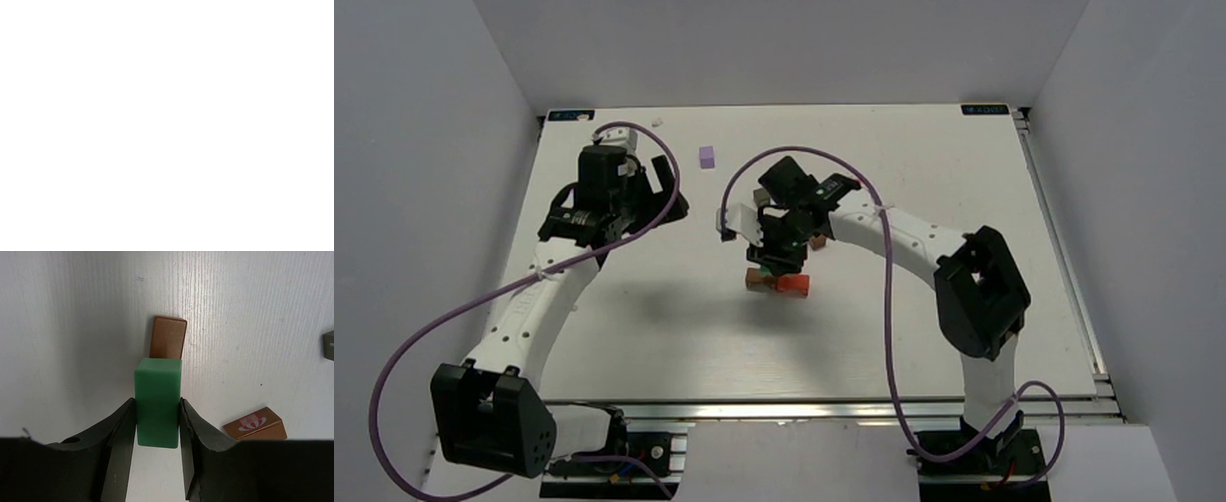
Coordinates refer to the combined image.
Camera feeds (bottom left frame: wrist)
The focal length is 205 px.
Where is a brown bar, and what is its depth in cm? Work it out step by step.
Pixel: (168, 337)
Edge pixels: (152, 336), (184, 340)
Size in pixels = √((184 - 152)² + (340 - 336)²) = 32 px
Physical size ≈ 2.9 cm
Depth = focal length × physical size / size in pixels = 205 × 2.9 / 32 = 18.6 cm
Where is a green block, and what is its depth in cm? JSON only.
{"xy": [157, 400], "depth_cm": 13.5}
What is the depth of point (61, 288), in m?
0.189
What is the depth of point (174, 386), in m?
0.130
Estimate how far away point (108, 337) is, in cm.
20.7
